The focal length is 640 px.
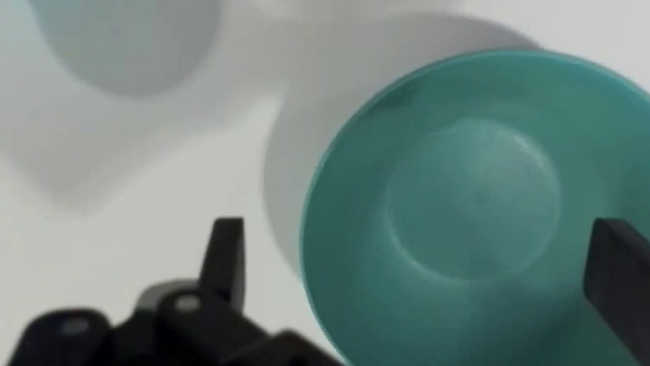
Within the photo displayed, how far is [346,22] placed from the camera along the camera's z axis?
31.6 centimetres

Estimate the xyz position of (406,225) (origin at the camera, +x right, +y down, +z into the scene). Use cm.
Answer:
(4.2, 2.2, 32.9)

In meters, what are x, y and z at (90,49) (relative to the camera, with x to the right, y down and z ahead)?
(-0.123, -0.070, 0.326)

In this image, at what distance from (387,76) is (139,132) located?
0.442 feet

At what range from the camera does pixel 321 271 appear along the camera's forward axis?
29.2 centimetres

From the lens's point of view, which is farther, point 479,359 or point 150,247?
point 150,247

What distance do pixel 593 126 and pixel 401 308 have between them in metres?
0.124

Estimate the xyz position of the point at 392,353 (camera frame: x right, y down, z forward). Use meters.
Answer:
(0.032, 0.081, 0.307)

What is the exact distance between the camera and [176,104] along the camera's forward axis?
0.332 metres

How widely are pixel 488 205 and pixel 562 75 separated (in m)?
0.084

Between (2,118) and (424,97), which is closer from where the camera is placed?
(424,97)

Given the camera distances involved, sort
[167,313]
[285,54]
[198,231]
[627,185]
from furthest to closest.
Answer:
[198,231]
[285,54]
[627,185]
[167,313]

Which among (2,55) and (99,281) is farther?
(99,281)

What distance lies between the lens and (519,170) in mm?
322

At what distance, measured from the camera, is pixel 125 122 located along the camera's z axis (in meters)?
0.337

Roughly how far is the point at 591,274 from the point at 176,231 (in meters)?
0.244

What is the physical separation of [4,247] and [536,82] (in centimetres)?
30.4

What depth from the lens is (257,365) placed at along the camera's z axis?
0.298ft

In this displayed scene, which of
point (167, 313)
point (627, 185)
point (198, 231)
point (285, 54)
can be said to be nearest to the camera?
point (167, 313)

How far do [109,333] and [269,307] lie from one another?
10.30 inches

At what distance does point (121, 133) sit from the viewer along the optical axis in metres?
0.339

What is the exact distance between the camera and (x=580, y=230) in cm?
32.1

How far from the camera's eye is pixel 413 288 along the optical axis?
32.9 cm
